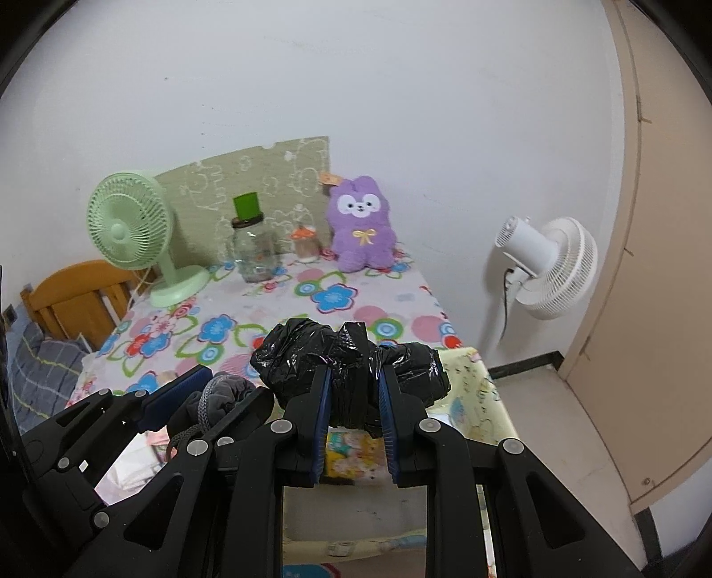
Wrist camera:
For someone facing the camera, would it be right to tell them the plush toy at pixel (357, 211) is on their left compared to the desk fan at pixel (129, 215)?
yes

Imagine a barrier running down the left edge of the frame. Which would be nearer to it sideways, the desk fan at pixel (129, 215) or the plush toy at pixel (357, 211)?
the desk fan

